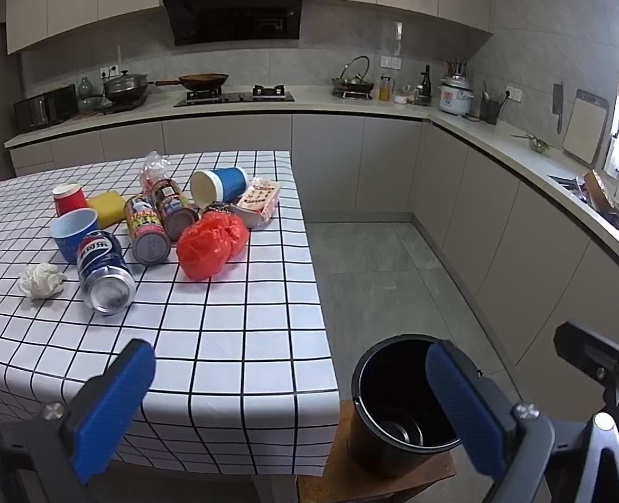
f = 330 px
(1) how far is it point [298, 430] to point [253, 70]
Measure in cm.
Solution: 228.5
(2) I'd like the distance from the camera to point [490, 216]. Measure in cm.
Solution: 132.8
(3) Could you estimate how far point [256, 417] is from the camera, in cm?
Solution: 24.5
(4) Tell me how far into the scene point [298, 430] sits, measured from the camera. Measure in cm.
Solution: 25.7
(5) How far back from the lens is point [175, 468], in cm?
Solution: 31.5
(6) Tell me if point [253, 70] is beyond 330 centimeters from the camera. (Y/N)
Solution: N
